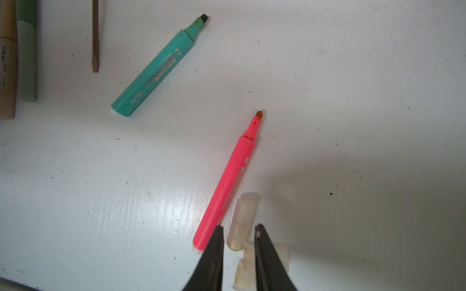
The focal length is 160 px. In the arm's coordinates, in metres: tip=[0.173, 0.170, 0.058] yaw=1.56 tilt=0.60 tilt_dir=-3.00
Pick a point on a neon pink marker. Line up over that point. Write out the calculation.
Neon pink marker: at (230, 179)
Spot straight below the gripper: (242, 210)
Gap right in the image ≈ -0.008 m
Gap up in the image ≈ 0.026 m
Image right, in the arm's axes = (cos(yaw), sin(yaw)) = (cos(1.56), sin(1.56)) = (0.011, 1.000)
Image up, in the arm's axes = (-sin(yaw), cos(yaw)) = (-1.000, 0.011)
Move = gap right × image right + gap up × image up = -0.008 × (0.011, 1.000) + 0.026 × (-1.000, 0.011) = (-0.026, -0.008) m
Goal = tip + move = (0.173, 0.170) + (-0.026, -0.008) = (0.147, 0.162) m
Length of the move = √((-0.026)² + (-0.008)²) = 0.027 m
Lined up to begin with (within 0.02 m)? 0.027 ≥ 0.02, so no
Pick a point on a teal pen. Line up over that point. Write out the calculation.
Teal pen: at (175, 50)
Spot straight below the gripper: (242, 210)
Gap right in the image ≈ -0.058 m
Gap up in the image ≈ 0.133 m
Image right, in the arm's axes = (cos(yaw), sin(yaw)) = (cos(1.56), sin(1.56)) = (0.011, 1.000)
Image up, in the arm's axes = (-sin(yaw), cos(yaw)) = (-1.000, 0.011)
Move = gap right × image right + gap up × image up = -0.058 × (0.011, 1.000) + 0.133 × (-1.000, 0.011) = (-0.134, -0.057) m
Goal = tip + move = (0.173, 0.170) + (-0.134, -0.057) = (0.039, 0.113) m
Length of the move = √((-0.134)² + (-0.057)²) = 0.146 m
Lined up to begin with (within 0.02 m)? 0.146 ≥ 0.02, so no
